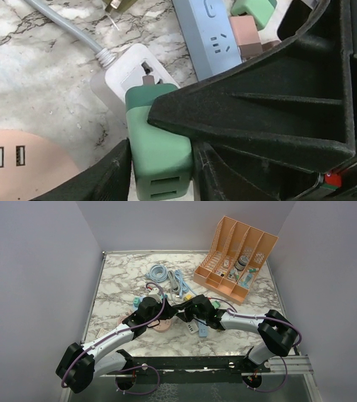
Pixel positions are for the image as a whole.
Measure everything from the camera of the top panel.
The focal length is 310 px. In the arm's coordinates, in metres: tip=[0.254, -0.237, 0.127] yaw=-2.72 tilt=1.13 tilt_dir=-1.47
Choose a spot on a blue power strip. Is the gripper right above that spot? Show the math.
Blue power strip: pixel (206, 31)
Going straight down, the gripper lands at: (162, 146)
Gap right in the picture: about 0.101 m
Gap up in the picture: about 0.113 m
Picture right, in the arm's axes = (cos(yaw), sin(yaw)) = (cos(-2.72), sin(-2.72)) = (-0.912, -0.409)
Picture up, in the arm's axes = (-sin(yaw), cos(yaw)) = (0.409, -0.912)
Move = gap right * picture right + gap up * picture up = 0.101 * (-0.912, -0.409) + 0.113 * (0.409, -0.912) = (-0.046, -0.144) m
Goal = tip + move = (0.254, -0.237) + (-0.046, -0.144) = (0.208, -0.381) m
Length of the move = sqrt((-0.046)^2 + (-0.144)^2) = 0.151 m
Lined up (within 0.02 m)? 0.151 >= 0.02, so no
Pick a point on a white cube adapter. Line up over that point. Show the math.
White cube adapter: pixel (130, 73)
Going straight down, the gripper lands at: (162, 146)
Gap right in the picture: about 0.023 m (measured parallel to the ground, though from here the point appears left of the landing spot)
Gap up in the picture: about 0.060 m
Picture right, in the arm's axes = (cos(yaw), sin(yaw)) = (cos(-2.72), sin(-2.72)) = (-0.912, -0.409)
Picture up, in the arm's axes = (-sin(yaw), cos(yaw)) = (0.409, -0.912)
Move = gap right * picture right + gap up * picture up = 0.023 * (-0.912, -0.409) + 0.060 * (0.409, -0.912) = (0.004, -0.064) m
Goal = tip + move = (0.254, -0.237) + (0.004, -0.064) = (0.258, -0.301) m
Length of the move = sqrt(0.004^2 + (-0.064)^2) = 0.064 m
Lined up already (within 0.02 m)? 0.064 >= 0.02, so no
